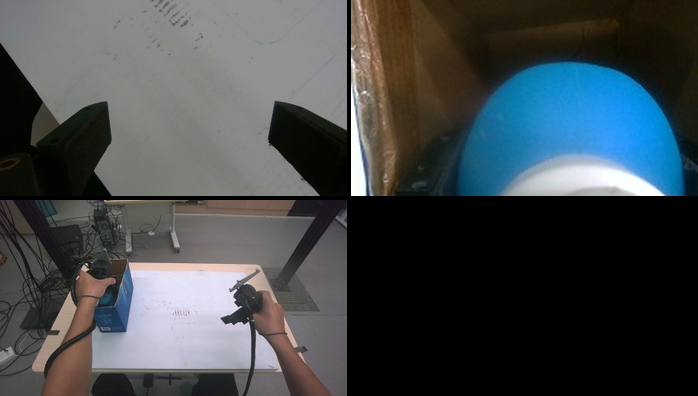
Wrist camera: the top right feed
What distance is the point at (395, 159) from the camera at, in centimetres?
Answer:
6.8
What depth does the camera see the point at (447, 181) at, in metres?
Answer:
0.075
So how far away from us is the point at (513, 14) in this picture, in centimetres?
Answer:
19.7
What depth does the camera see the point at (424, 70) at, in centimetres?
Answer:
11.1
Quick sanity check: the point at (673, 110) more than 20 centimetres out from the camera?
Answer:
No.
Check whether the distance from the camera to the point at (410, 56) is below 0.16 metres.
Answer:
Yes.
